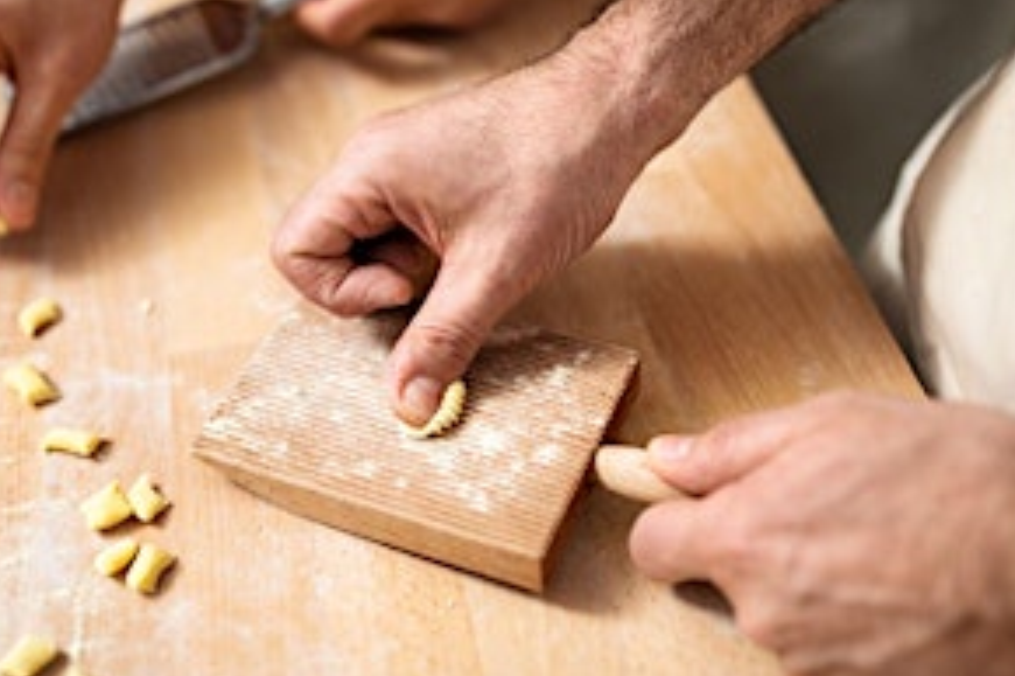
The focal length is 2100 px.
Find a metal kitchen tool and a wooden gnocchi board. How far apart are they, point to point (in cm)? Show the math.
Metal kitchen tool: at (194, 43), depth ~ 89.1 cm
Wooden gnocchi board: at (421, 481), depth ~ 67.4 cm
Difference in the image plane ~ 19.6 cm
Depth difference = 89.1 - 67.4 = 21.7 cm
Distance = sqrt(difference in the image plane**2 + depth difference**2) = sqrt(19.6**2 + 21.7**2) = 29.2 cm
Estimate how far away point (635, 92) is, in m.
0.724
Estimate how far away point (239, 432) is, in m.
0.698
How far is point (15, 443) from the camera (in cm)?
73.6
